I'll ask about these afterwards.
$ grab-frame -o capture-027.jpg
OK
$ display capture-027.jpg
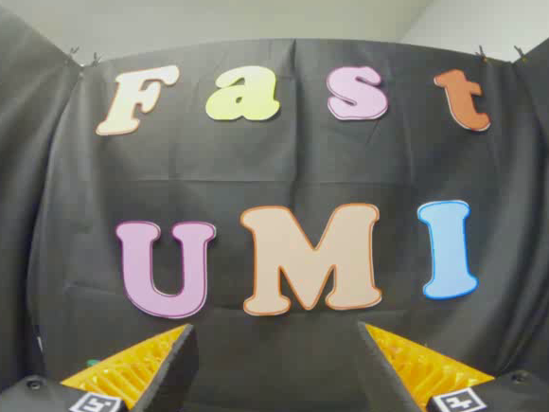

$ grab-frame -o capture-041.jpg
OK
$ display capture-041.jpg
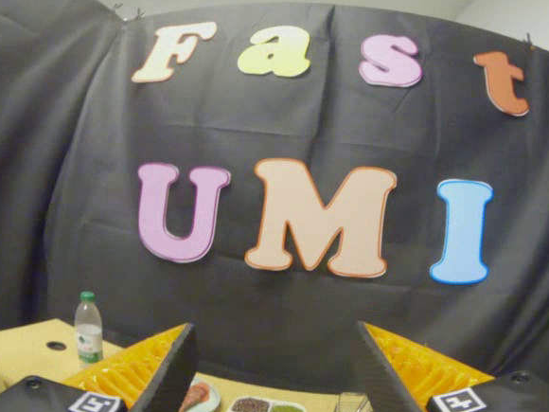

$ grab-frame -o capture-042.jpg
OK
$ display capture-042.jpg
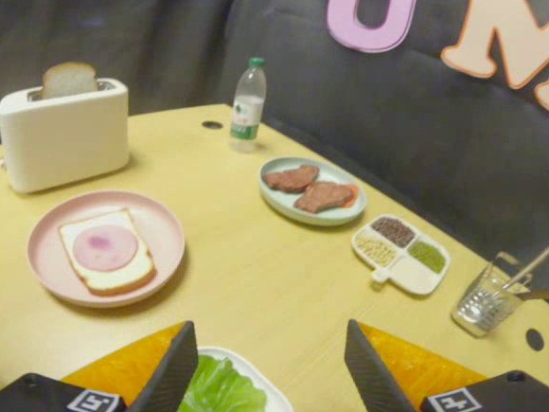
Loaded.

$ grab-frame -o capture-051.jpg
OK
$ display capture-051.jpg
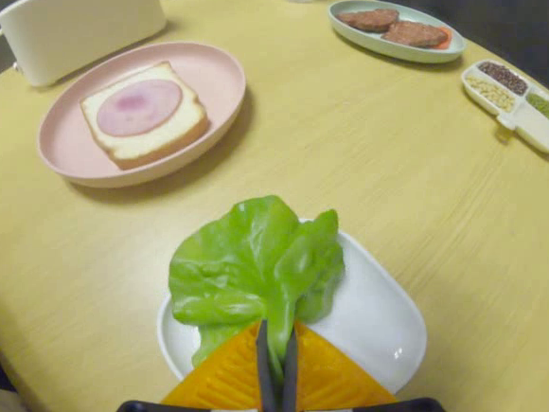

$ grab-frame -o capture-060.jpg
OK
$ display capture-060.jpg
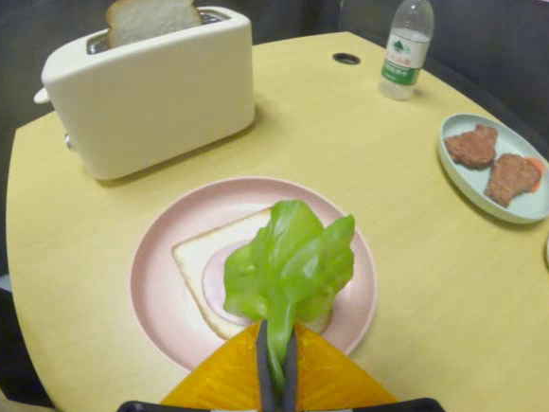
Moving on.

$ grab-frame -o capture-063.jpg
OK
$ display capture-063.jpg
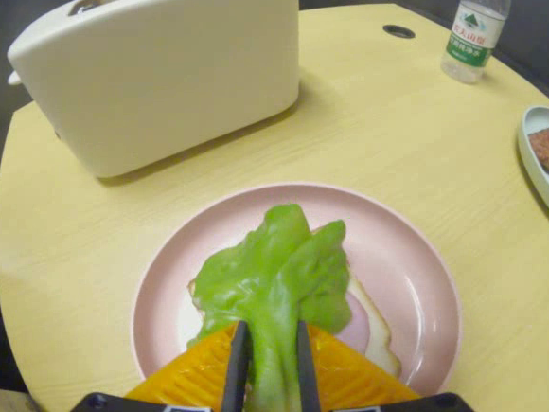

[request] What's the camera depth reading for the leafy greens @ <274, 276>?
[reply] 14.5 centimeters from the camera.
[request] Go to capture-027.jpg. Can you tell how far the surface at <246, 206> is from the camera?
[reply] 77.6 centimeters from the camera.
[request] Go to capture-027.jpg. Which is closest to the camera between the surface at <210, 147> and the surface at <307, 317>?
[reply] The surface at <307, 317> is closest.
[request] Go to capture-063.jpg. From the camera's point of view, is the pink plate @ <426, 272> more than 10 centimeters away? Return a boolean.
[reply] true
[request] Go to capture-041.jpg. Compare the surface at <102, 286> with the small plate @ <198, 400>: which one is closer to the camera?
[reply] The small plate @ <198, 400> is nearer.
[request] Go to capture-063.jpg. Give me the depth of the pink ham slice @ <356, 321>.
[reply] Maybe 16.2 centimeters.
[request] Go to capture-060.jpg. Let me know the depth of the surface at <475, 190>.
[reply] I'd estimate 30.4 centimeters.
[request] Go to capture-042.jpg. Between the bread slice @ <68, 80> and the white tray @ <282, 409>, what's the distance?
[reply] Close to 58.2 centimeters.
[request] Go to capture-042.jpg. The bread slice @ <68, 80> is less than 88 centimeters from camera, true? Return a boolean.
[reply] true
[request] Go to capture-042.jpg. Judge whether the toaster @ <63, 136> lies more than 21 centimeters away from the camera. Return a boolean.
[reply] true
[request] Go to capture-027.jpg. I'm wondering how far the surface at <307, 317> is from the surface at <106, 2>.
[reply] My estimate is 221.0 centimeters.
